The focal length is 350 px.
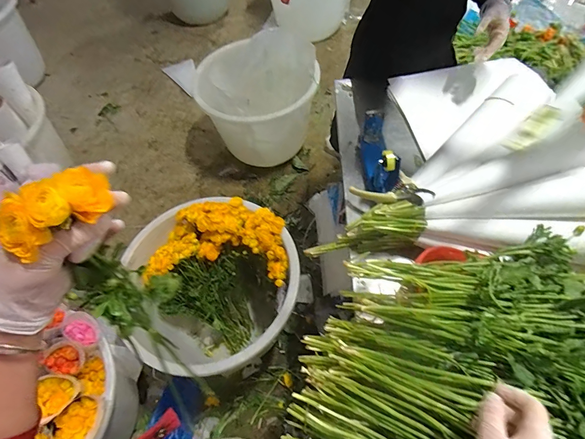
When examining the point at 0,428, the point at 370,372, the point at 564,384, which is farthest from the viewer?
the point at 370,372

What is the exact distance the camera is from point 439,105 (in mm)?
953

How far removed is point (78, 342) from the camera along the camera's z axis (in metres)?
1.029

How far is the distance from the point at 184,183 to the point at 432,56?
1388 millimetres

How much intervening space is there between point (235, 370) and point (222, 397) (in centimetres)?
10.5

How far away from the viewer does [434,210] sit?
0.675 metres

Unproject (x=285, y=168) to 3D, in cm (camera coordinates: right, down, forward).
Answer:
(-3.7, -27.3, 190.9)

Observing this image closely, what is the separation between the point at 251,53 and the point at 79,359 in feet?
4.797

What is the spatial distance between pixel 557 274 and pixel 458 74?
67.1cm

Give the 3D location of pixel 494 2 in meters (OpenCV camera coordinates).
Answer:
(0.491, -0.528, 0.860)

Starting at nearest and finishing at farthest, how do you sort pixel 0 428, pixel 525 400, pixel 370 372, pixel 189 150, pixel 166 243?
pixel 0 428 → pixel 525 400 → pixel 370 372 → pixel 166 243 → pixel 189 150

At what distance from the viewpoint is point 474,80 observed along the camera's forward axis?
97.8cm

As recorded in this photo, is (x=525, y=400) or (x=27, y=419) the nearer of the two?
(x=27, y=419)

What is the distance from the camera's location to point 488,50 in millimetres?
841

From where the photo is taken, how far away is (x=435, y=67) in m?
1.029

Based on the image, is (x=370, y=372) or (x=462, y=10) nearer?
(x=370, y=372)

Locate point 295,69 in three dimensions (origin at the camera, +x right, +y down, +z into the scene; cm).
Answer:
(1.7, -77.6, 183.6)

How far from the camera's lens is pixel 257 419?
128.3 centimetres

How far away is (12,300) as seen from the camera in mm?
283

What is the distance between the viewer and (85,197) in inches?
11.10

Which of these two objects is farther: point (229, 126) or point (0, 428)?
point (229, 126)

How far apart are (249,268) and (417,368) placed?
940 mm

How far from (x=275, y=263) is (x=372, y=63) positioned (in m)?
0.668
